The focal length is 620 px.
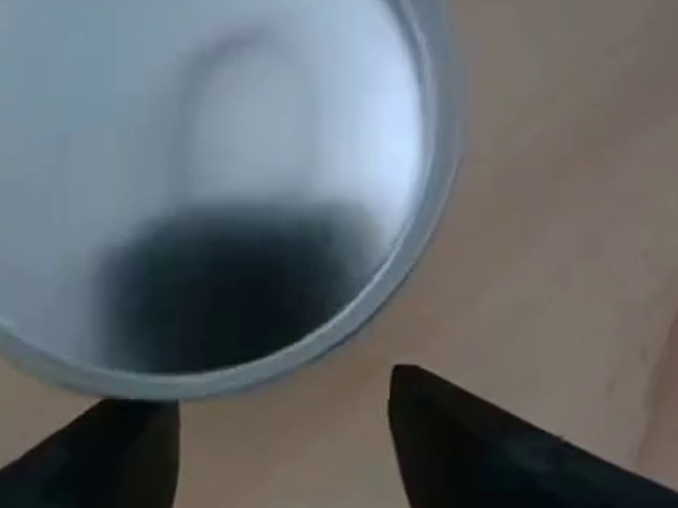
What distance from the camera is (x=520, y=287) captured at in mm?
173

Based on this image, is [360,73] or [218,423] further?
[218,423]

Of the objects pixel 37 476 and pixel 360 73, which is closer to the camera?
pixel 37 476

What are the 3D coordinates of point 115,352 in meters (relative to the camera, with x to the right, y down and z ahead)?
(-0.033, 0.015, 0.088)

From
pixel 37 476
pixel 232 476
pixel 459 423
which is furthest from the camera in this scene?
pixel 232 476

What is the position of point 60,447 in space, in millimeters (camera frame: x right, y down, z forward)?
(-32, 22, 66)

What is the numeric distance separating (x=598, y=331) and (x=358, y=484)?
0.08m

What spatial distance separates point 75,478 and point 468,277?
0.421 ft

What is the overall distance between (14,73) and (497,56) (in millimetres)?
127

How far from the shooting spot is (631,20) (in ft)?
0.60

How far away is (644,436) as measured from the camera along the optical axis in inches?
13.14

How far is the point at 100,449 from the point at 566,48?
0.530ft

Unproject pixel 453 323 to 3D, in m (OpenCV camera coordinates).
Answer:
(0.030, 0.019, 0.170)

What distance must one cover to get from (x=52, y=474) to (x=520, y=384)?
13.7 centimetres

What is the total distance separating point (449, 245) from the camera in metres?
0.17

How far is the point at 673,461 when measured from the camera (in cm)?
33.5

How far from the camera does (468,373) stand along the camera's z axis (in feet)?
0.56

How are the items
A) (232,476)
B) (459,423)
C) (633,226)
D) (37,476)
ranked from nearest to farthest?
1. (37,476)
2. (459,423)
3. (232,476)
4. (633,226)

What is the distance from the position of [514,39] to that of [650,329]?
217 millimetres

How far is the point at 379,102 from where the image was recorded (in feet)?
0.32

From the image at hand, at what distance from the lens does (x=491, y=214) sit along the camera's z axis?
17.3cm

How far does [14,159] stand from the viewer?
3.58 inches
